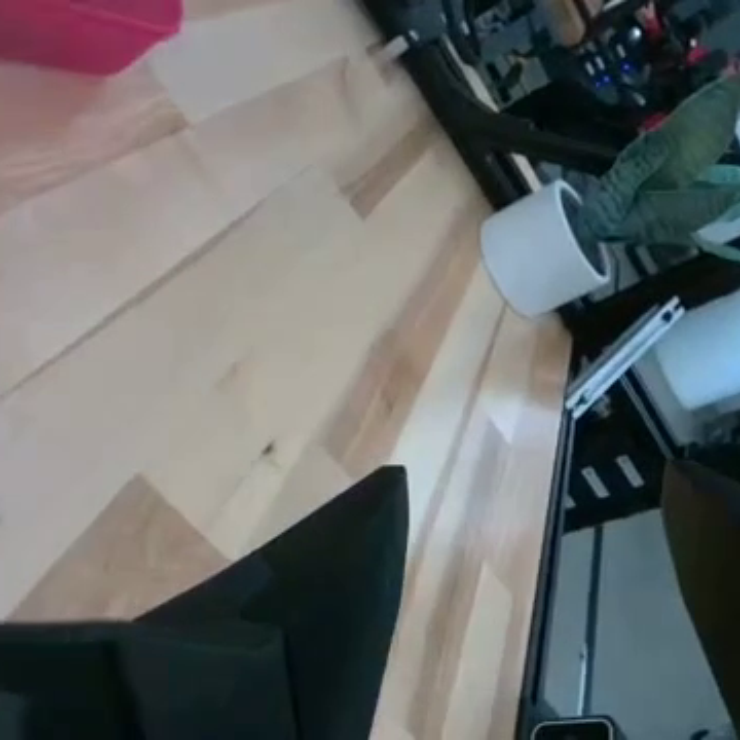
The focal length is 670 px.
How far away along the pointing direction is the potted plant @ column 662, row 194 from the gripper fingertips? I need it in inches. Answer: 16.9
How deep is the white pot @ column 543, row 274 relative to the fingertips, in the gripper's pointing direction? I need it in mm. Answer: 438
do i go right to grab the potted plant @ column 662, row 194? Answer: yes
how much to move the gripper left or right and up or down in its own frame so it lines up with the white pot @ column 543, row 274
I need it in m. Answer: right 0.047; down 0.050
